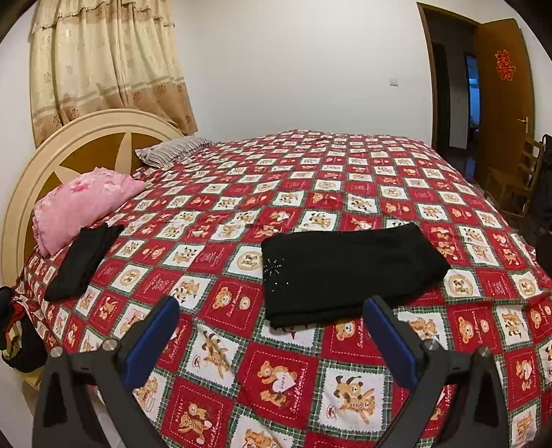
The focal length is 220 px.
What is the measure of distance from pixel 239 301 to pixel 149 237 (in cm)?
34.9

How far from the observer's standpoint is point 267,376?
21.0cm

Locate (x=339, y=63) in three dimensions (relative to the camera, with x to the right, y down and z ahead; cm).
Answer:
(59.2, -150.4, 161.1)

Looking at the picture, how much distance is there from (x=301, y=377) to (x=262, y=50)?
7.655ft

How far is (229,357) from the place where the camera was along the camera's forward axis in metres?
0.23

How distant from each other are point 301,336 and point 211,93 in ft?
7.58

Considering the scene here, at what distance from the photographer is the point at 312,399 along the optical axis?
179mm

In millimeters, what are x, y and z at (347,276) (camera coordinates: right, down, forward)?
(100, 72, 295)

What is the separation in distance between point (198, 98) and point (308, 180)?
182.7 centimetres

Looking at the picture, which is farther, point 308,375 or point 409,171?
point 409,171

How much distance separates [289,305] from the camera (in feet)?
0.87

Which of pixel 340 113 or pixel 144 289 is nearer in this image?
pixel 144 289

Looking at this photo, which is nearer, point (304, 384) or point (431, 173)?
point (304, 384)

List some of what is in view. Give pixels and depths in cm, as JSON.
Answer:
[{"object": "bedspread", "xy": [284, 382], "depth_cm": 20.1}, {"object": "striped pillow", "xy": [172, 151], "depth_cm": 135.0}, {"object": "pink pillow", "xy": [83, 205], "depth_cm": 63.5}]

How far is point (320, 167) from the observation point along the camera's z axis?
76.1 cm

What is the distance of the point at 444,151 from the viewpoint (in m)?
2.81

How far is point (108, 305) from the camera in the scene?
1.045ft

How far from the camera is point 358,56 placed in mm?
1535
